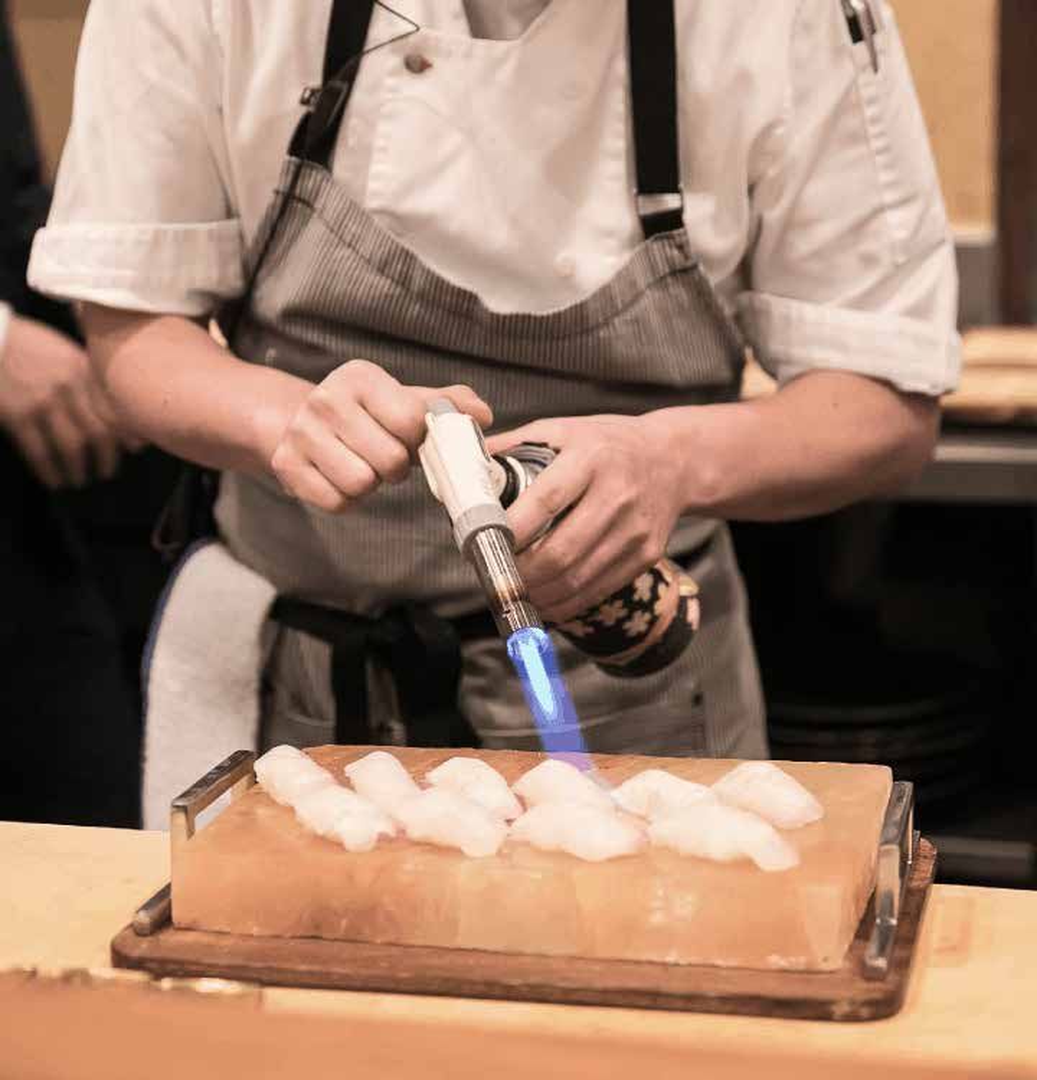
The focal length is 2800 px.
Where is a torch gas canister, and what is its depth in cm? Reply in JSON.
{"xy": [630, 609], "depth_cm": 155.3}
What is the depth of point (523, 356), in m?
1.720
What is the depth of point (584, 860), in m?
1.306
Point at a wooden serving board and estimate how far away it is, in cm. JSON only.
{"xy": [543, 972], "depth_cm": 128.4}
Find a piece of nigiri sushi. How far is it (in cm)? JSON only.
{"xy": [723, 835], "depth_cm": 129.7}
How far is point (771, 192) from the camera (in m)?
1.742
